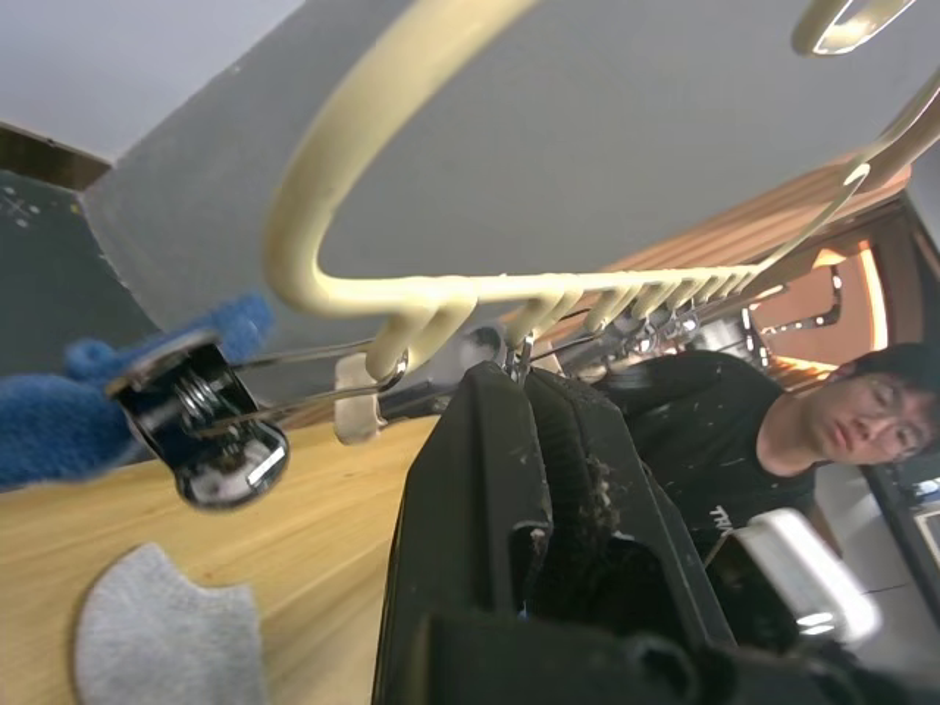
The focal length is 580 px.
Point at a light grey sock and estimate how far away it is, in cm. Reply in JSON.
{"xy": [162, 639], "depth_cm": 27.4}
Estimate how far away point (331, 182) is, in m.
0.067
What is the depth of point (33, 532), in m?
0.261
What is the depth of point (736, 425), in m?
0.925
